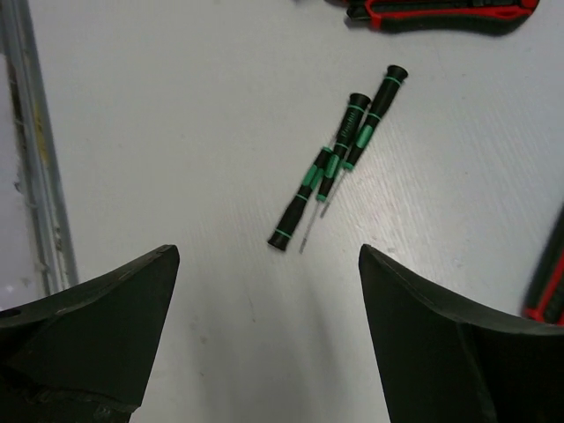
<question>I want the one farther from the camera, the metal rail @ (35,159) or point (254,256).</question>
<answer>metal rail @ (35,159)</answer>
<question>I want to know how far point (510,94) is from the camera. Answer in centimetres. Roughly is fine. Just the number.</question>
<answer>30</answer>
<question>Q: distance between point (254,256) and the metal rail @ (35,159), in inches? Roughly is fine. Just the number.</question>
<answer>10</answer>
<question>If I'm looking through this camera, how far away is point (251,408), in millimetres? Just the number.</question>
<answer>288</answer>
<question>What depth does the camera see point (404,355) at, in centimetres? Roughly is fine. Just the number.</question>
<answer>10</answer>
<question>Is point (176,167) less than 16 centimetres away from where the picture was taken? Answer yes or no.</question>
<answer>No</answer>
